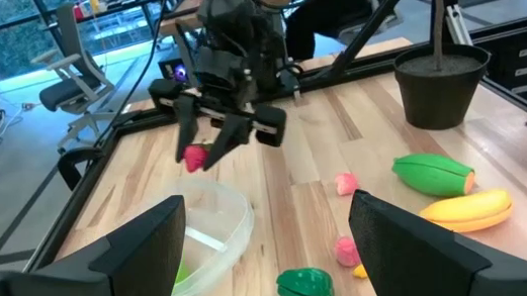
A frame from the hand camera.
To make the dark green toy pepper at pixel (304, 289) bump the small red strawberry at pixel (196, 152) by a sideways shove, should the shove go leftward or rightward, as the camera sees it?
leftward

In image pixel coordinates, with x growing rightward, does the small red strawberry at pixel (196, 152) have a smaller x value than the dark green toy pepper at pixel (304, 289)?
yes

